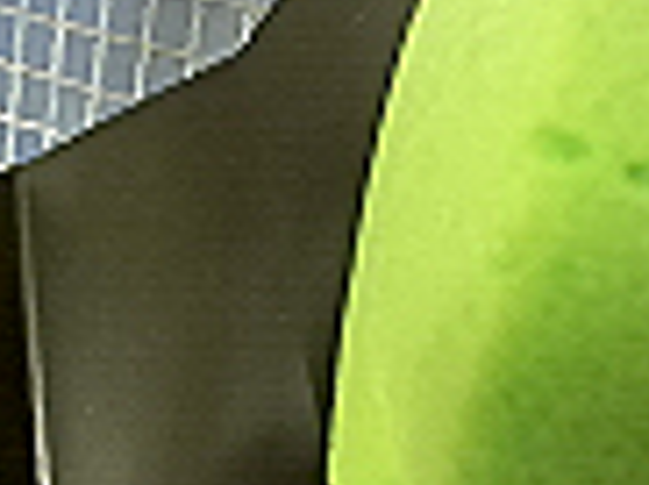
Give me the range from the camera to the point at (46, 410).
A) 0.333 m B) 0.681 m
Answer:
A) 0.333 m
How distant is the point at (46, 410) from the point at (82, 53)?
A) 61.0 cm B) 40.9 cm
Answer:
B) 40.9 cm
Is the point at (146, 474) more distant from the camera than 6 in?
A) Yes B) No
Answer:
A) Yes
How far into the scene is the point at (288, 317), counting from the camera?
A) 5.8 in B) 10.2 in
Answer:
B) 10.2 in
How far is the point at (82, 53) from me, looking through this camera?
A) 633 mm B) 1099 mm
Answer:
A) 633 mm
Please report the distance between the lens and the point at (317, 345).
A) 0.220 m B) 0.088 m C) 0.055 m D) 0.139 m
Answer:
A) 0.220 m
